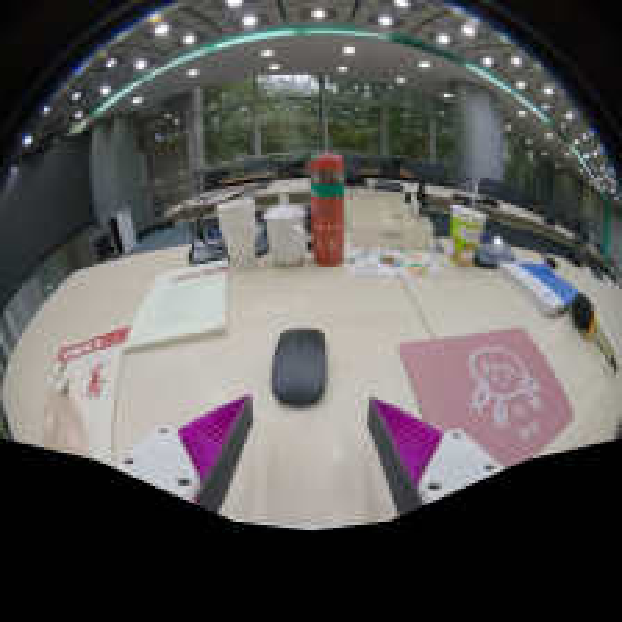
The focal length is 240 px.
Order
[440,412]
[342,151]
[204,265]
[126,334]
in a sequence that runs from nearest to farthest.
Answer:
[440,412], [126,334], [204,265], [342,151]

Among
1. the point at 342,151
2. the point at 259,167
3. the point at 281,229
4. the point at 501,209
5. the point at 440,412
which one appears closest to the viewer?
the point at 440,412

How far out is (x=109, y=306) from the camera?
41.5cm

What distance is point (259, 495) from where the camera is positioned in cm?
15.6

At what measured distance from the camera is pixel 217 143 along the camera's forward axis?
3971mm

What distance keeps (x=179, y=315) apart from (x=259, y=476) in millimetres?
287

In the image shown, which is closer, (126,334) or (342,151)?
(126,334)

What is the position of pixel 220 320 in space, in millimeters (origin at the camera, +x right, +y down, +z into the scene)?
(-133, 15, 340)

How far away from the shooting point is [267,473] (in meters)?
0.175

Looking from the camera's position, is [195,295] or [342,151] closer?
[195,295]

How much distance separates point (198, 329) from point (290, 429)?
0.663ft

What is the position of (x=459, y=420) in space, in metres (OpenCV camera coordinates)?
(0.154, 0.115, 0.198)

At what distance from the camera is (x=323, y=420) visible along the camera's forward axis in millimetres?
221

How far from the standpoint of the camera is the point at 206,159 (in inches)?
163.73

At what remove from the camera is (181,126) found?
342.5cm

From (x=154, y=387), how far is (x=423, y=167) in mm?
3629

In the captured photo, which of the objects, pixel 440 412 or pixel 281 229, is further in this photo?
pixel 281 229

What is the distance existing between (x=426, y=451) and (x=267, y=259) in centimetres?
50.9

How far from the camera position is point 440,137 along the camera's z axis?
13.207 ft

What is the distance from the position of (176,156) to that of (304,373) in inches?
226.03

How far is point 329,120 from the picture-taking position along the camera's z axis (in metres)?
3.935

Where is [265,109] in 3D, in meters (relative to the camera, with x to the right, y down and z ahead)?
(-0.959, -4.161, 3.647)

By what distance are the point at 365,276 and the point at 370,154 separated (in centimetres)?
533.6
